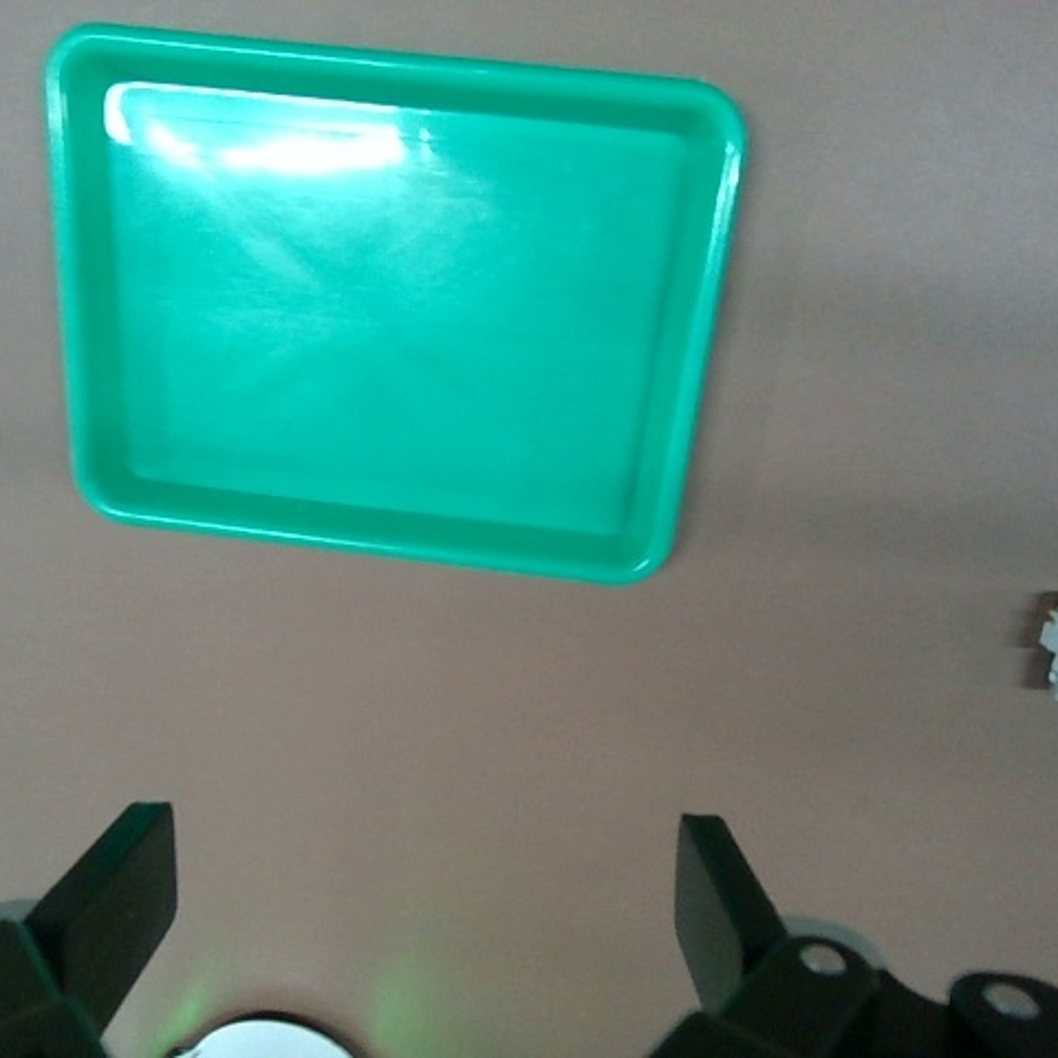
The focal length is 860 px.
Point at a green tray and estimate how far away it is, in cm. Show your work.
Pixel: (389, 298)
Endpoints: (61, 275), (708, 336)
Apparent size = sqrt((708 - 61)^2 + (336 - 275)^2) = 650 px
Real size ≈ 33.5 cm
Distance from the camera = focal length * real size / apparent size = 860 * 33.5 / 650 = 44.3 cm
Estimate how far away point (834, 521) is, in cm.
48.1
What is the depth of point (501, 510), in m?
0.493
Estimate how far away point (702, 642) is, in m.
0.514
